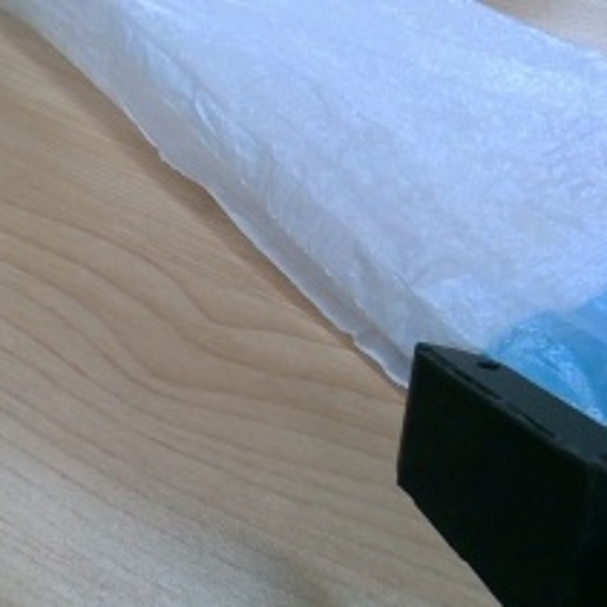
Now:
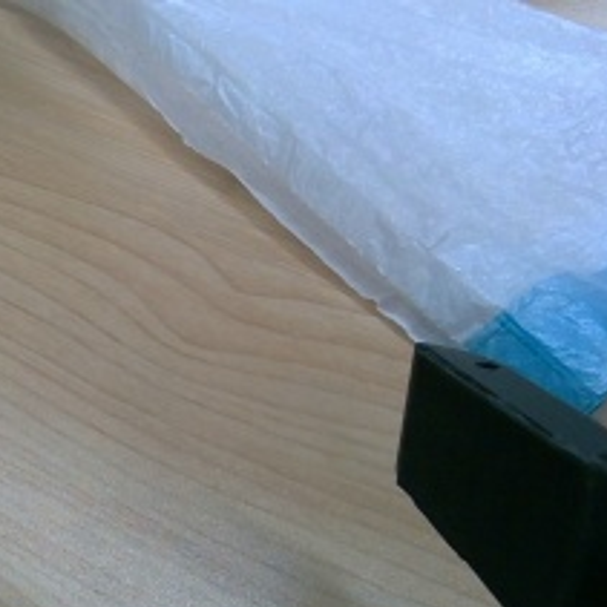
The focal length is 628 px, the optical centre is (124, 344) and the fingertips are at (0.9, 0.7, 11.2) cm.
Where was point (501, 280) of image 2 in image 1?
[481, 318]
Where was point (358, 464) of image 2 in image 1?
[329, 513]
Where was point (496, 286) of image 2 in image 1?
[475, 325]
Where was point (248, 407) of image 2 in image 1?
[218, 449]
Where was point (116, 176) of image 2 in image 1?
[89, 194]
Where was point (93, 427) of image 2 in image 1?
[57, 469]
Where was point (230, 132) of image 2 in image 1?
[207, 149]
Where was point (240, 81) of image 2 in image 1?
[218, 97]
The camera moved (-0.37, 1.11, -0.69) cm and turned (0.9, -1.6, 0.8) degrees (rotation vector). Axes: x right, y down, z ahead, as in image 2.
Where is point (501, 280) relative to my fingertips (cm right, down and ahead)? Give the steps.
In image 1: (481, 318)
Lens distortion: small
Corrected for the turn = (481, 318) rotated by (-0.9, 1.6, -0.8) degrees = (504, 322)
Shift in y = 322 − 280 = 42 px
Pixels from centre = 322 − 344 = -22 px
Depth = (focal length × move down − pixels from centre × move ahead) ÷ shift = (628 × 1.11 − (-22) × (-0.69)) ÷ 42 = (697.08 − 15.18) ÷ 42 = 681.9 ÷ 42 = 16.2 cm
Right of the camera = (x − centre x) × depth ÷ focal length = (501 − 124) × 16.2 ÷ 628 = 9.7 cm
Down from the camera = (y − centre y) × depth ÷ focal length = (280 − 344) × 16.2 ÷ 628 = -1.7 cm
Offset = (right, down, depth) − fingertips = (9.7, -1.7, 16.2) − (0.9, 0.7, 11.2) = (8.8, -2.4, 5.0) cm
Between the fingers? no
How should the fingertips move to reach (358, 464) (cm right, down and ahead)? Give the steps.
In image 1: (329, 513)
Lens distortion: small
Corrected for the turn = (329, 513) rotated by (-0.9, 1.6, -0.8) degrees = (352, 522)
Shift in y = 522 − 464 = 58 px
Pixels from centre = 522 − 344 = 178 px
Depth = (focal length × move down − pixels from centre × move ahead) ÷ shift = (628 × 1.11 − 178 × (-0.69)) ÷ 58 = (697.08 − (-122.82)) ÷ 58 = 819.9 ÷ 58 = 14.1 cm
Right of the camera = (x − centre x) × depth ÷ focal length = (358 − 124) × 14.1 ÷ 628 = 5.3 cm
Down from the camera = (y − centre y) × depth ÷ focal length = (464 − 344) × 14.1 ÷ 628 = 2.7 cm
Offset = (right, down, depth) − fingertips = (5.3, 2.7, 14.1) − (0.9, 0.7, 11.2) = (4.4, 2.0, 2.9) cm
Between the fingers? no
